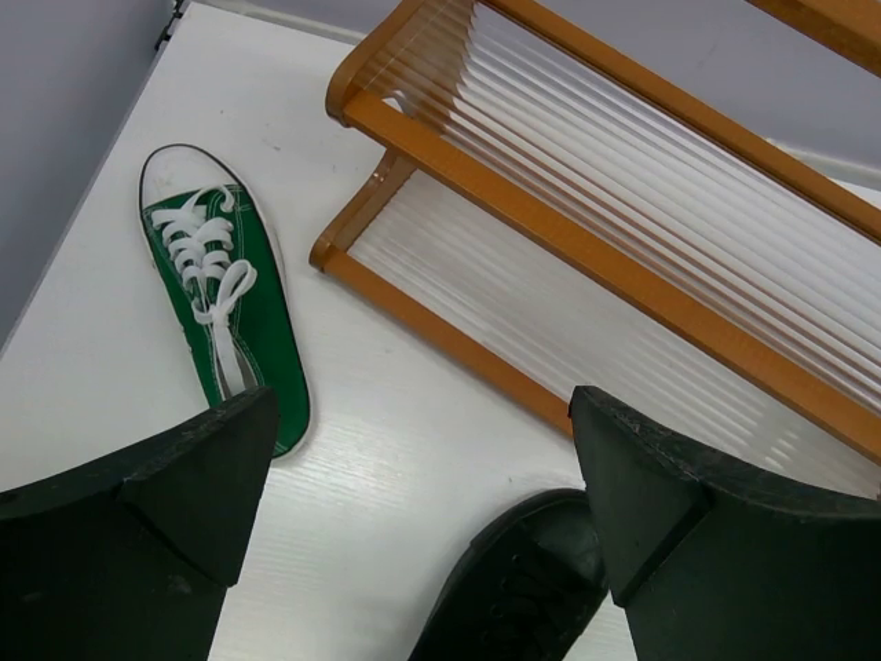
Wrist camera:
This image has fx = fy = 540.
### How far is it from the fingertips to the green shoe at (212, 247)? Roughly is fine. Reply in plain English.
The distance separating the green shoe at (212, 247) from the fingertips is 29 cm.

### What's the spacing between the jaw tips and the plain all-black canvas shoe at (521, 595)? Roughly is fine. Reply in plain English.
From the end effector fingertips to the plain all-black canvas shoe at (521, 595) it is 24 cm.

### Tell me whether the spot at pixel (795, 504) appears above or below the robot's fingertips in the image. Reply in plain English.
The spot at pixel (795, 504) appears below the robot's fingertips in the image.

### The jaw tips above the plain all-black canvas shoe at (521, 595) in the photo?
Yes.

